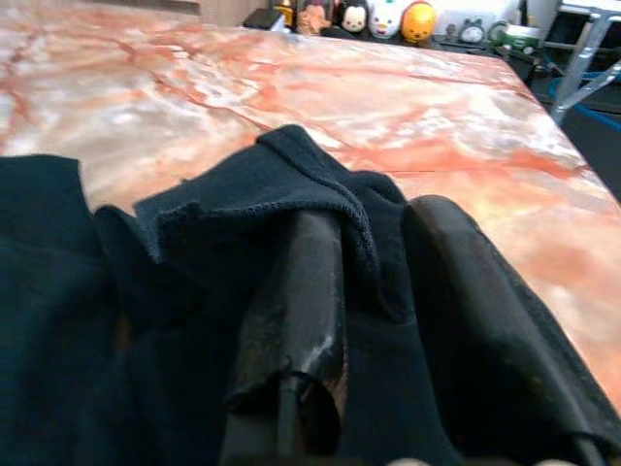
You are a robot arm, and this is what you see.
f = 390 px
Pick the farther one: the surface at (420, 170) or the surface at (270, 24).
surface at (270, 24)
Depth to the surface at (384, 121), please. I need it in centimeters. Just the number.
37.9
Distance from camera to the surface at (103, 309): does it exceed 40 cm? Yes or no?
No.
How far is the surface at (293, 244) from where the picture was taken? I need it in centimeters. Just the number.
7.2
Quick check: how far is the surface at (527, 199) from the surface at (53, 52)? I need it in centimeters. Just the number.
52.4
What is the depth value of the surface at (527, 199)? I need it in centimeters. Just the number.
29.4
what is distance of the surface at (53, 52) to the camera
I need it in centimeters. Just the number.
45.2
